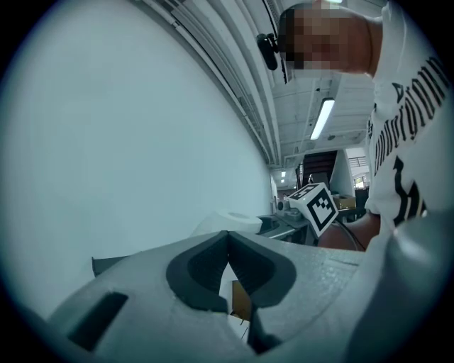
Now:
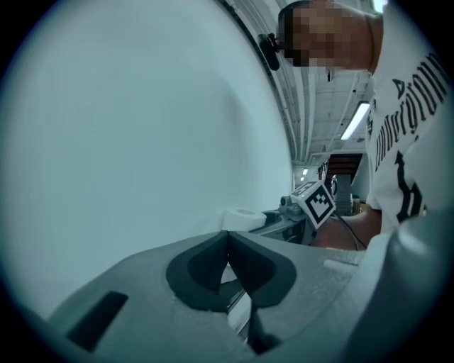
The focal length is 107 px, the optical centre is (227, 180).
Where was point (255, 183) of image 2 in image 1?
[178, 199]
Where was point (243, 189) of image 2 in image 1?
[154, 207]
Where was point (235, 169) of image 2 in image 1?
[139, 191]
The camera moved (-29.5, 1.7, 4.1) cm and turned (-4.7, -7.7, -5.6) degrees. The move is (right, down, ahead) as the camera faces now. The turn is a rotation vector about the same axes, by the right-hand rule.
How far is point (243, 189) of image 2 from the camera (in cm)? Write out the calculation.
In image 1: (154, 207)
Lens distortion: too large to triangulate
Depth by eye ≈ 36.6 cm
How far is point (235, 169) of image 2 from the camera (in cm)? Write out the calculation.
In image 1: (139, 191)
Lens distortion: too large to triangulate
Depth by eye ≈ 31.9 cm
